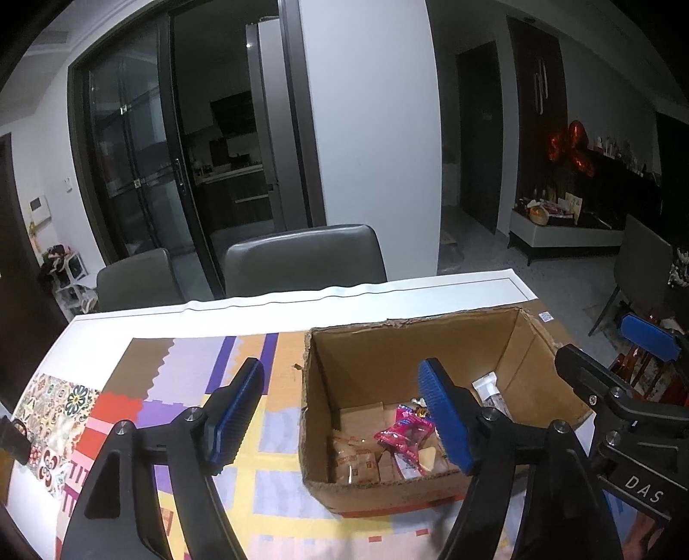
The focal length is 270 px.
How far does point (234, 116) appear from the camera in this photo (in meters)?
2.62

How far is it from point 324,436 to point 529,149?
2.58 metres

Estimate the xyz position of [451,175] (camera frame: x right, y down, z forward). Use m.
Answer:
(1.426, -1.511, 2.965)

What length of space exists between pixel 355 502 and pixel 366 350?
147 mm

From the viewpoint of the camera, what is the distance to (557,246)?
1751mm

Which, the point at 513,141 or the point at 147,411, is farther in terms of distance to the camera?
the point at 513,141

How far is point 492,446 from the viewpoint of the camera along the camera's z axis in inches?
2.43

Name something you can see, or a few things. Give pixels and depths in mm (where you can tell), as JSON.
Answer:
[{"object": "pink packet", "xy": [406, 433], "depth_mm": 261}, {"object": "white table", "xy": [301, 302], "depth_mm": 552}, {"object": "open cardboard box", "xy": [538, 357], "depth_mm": 210}, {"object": "patchwork-coloured cloth", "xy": [180, 409]}, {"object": "cracker pack", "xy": [355, 458], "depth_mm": 225}]

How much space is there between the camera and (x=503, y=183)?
6.851 ft

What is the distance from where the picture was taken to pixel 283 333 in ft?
1.57

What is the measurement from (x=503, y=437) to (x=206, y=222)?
1693 millimetres

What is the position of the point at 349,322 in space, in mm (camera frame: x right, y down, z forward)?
(14, 54, 486)

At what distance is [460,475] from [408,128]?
1.27 meters

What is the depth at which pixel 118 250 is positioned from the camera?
1367 millimetres

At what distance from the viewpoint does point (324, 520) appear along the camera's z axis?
209 millimetres

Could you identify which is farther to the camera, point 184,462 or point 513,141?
point 513,141

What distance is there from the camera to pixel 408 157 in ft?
3.63
